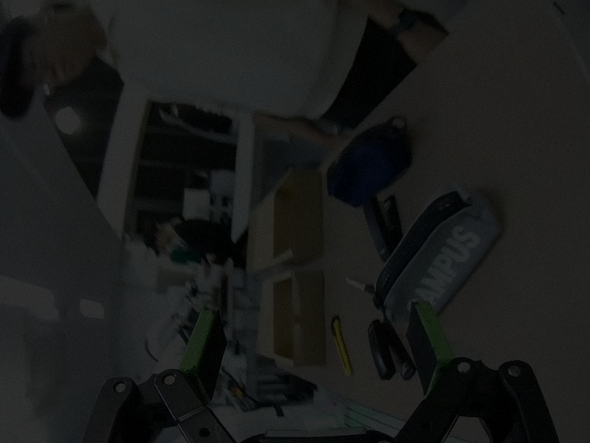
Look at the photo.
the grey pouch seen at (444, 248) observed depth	0.40 meters
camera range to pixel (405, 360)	0.51 meters
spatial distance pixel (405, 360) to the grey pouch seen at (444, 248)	0.22 meters
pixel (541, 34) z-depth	0.28 meters
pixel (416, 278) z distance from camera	0.43 meters
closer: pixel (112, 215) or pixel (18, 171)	Pixel (18, 171)
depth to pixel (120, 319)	5.40 meters
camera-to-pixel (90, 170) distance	5.25 meters
